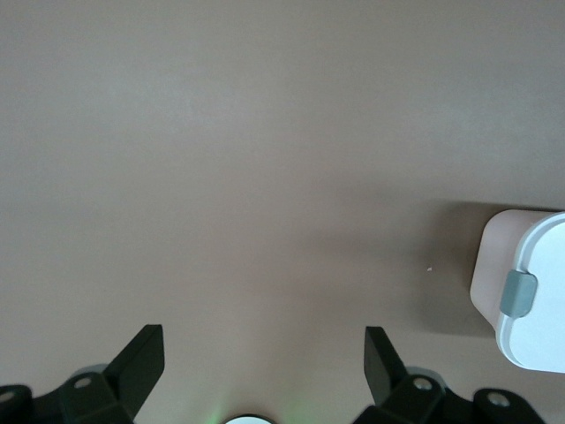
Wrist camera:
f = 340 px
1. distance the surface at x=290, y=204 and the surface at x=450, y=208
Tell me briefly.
approx 28cm
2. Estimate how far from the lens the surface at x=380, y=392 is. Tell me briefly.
Approximately 13cm.
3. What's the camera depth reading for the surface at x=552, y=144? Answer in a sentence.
I'd say 57cm.
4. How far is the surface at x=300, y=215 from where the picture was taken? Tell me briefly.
Maybe 60cm.
